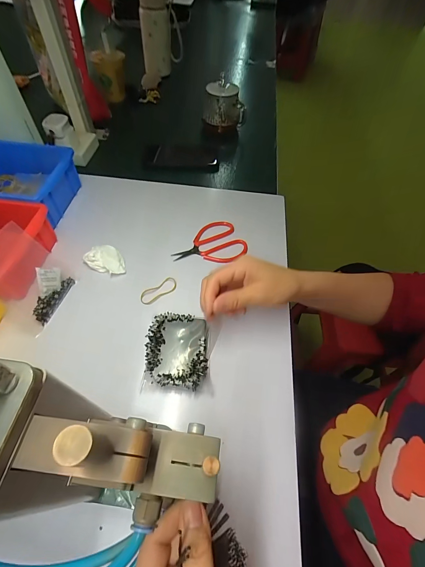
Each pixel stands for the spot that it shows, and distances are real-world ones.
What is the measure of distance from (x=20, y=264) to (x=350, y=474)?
0.473m

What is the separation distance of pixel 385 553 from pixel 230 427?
164 mm

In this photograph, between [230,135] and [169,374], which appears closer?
[169,374]

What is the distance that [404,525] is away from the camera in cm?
20.3

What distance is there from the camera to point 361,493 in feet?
0.859

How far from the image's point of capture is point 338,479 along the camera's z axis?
12.19 inches

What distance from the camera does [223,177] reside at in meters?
0.592

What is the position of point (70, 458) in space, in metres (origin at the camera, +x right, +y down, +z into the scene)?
(-0.050, 0.062, 0.091)

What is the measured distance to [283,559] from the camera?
222mm

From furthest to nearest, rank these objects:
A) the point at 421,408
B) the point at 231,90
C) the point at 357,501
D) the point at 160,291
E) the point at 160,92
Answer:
the point at 160,92 → the point at 231,90 → the point at 160,291 → the point at 357,501 → the point at 421,408

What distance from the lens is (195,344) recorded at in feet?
1.054

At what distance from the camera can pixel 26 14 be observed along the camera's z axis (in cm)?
61.2

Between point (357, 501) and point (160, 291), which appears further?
point (160, 291)

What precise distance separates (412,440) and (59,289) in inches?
16.63

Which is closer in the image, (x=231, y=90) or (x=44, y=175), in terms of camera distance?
(x=44, y=175)

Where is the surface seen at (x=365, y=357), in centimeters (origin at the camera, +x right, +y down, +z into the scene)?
(40.6, 20.2, 71.7)

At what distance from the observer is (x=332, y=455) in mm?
348

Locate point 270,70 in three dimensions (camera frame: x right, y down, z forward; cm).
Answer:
(19.9, -73.3, 102.1)

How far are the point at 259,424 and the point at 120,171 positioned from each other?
23.83 inches

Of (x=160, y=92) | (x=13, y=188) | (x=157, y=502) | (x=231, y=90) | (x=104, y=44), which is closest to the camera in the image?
(x=157, y=502)

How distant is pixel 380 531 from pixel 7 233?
48.9 cm

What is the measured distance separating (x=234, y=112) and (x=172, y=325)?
22.44 inches

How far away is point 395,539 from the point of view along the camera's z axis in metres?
0.207
